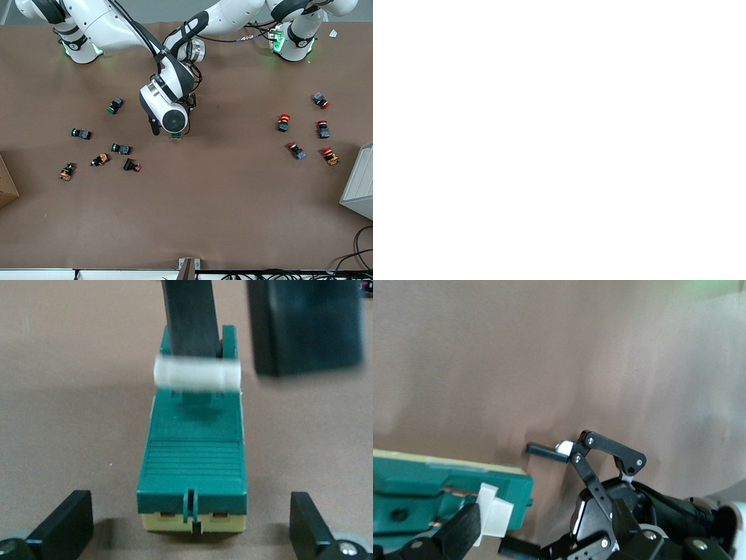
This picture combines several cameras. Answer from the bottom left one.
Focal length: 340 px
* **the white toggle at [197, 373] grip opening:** 1.6 cm
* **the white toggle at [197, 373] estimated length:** 4.1 cm
